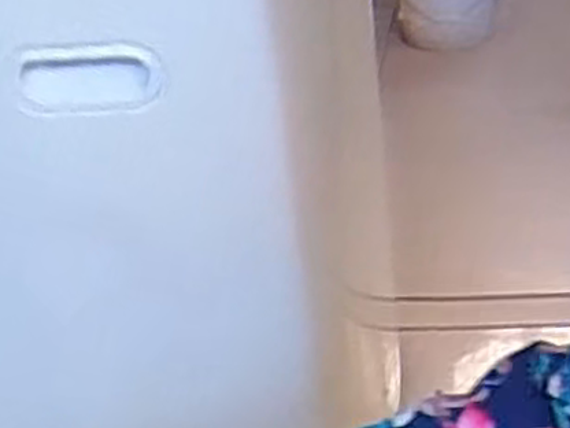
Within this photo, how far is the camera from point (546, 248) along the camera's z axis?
2.091 m

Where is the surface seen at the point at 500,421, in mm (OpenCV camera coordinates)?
(73, 70, 341)

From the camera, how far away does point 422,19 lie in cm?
237.3

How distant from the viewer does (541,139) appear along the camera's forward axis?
1.965 meters

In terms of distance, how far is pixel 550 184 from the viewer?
198.3cm

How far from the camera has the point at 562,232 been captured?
201.8 centimetres

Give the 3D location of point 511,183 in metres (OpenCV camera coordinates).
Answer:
(0.458, -0.062, 2.039)

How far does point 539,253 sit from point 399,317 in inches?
32.07

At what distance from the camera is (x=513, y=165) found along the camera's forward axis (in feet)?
6.662

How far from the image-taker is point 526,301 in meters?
1.354

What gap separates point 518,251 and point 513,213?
8.4 centimetres

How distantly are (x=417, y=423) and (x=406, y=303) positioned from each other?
1046mm

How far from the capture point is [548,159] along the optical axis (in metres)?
1.977

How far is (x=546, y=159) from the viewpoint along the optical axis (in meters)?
1.971

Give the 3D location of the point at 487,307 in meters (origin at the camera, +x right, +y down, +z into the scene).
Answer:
(0.272, 0.127, 1.358)
